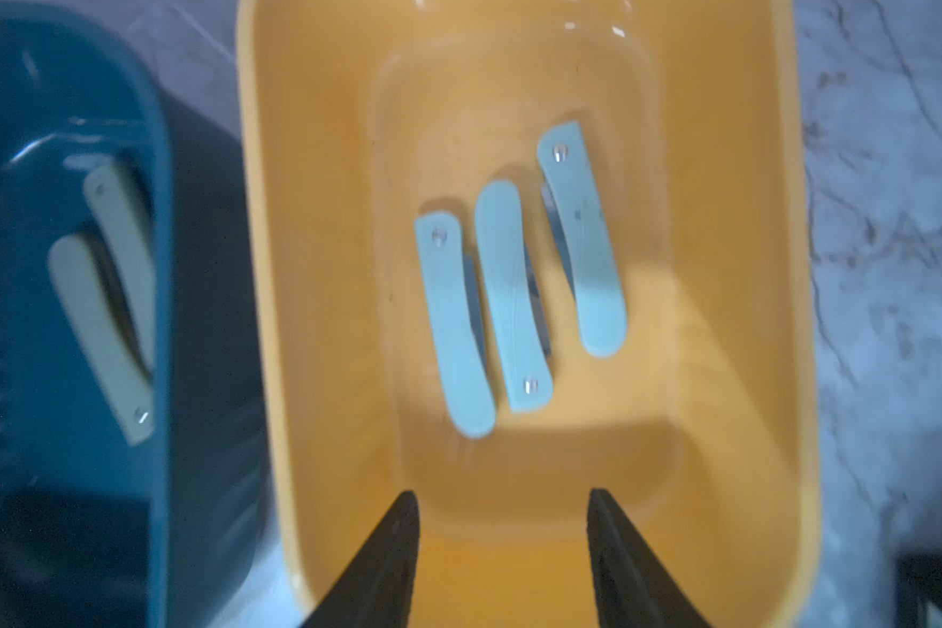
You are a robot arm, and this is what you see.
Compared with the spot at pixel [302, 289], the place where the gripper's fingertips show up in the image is lower.
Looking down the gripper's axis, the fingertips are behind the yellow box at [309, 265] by 2.3 inches.
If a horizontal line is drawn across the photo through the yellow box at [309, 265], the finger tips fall below it.
